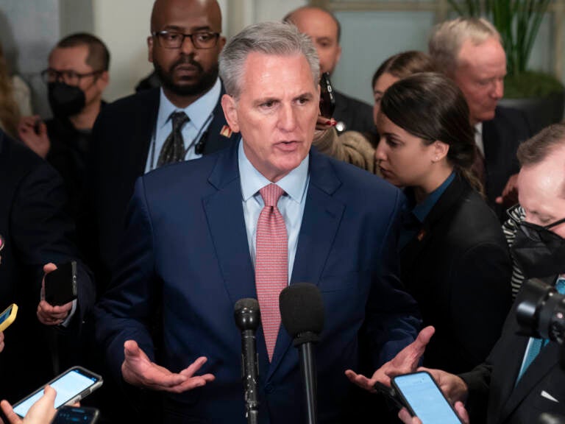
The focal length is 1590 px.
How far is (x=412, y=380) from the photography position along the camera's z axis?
3517mm

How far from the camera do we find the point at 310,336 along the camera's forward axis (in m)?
2.98

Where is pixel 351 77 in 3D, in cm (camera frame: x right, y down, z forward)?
(48, -93, 1103)

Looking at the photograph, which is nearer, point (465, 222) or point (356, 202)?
point (356, 202)

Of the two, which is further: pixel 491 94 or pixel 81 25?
pixel 81 25

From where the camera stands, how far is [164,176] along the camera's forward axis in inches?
167

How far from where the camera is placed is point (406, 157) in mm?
5467

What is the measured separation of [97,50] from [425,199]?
3336mm

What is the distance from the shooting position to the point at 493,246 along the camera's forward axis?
192 inches

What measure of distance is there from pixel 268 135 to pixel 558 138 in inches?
28.9

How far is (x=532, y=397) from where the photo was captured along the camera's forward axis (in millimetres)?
3708

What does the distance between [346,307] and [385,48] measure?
704 cm

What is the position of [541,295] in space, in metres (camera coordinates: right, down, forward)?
(0.49, 0.16, 3.02)

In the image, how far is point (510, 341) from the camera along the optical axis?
13.1 ft

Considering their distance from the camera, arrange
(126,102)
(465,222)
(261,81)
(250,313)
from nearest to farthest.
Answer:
1. (250,313)
2. (261,81)
3. (465,222)
4. (126,102)

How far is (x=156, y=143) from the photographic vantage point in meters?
6.06

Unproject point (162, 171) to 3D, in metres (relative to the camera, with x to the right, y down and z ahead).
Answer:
(-0.32, -0.11, 4.27)

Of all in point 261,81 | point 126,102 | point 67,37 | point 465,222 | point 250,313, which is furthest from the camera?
point 67,37

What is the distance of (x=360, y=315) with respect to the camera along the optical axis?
4.16 metres

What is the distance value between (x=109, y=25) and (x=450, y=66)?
2318mm

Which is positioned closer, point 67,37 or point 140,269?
point 140,269

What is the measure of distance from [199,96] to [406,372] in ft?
8.00

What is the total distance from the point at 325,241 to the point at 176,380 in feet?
2.24
